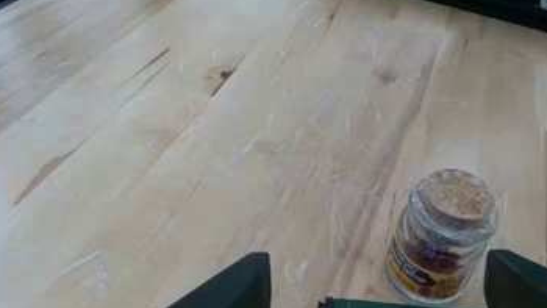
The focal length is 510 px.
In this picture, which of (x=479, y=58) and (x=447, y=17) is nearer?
(x=479, y=58)

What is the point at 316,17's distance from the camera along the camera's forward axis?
0.434 m

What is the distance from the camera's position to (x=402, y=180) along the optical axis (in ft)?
0.957

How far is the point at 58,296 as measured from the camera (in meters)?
0.225

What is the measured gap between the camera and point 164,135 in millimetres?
310

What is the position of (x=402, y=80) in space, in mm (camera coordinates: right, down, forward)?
(97, -54, 373)

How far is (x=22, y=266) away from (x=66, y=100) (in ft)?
0.412

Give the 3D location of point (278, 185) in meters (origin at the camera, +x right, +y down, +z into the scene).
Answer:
(0.004, 0.018, 0.283)

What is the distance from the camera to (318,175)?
29.1 centimetres

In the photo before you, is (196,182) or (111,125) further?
(111,125)

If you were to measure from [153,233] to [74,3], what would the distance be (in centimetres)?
24.8

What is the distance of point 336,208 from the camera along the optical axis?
27.2 cm

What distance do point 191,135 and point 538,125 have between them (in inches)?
9.34

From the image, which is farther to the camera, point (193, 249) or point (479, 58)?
point (479, 58)

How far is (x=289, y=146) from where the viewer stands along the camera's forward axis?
30.9 centimetres

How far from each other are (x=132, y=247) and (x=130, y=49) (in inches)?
7.06

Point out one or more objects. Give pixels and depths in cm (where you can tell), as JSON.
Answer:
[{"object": "small glass jar", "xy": [443, 236]}, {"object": "light-wood bench", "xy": [147, 135], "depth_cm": 30.9}]

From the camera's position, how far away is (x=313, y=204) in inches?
10.79
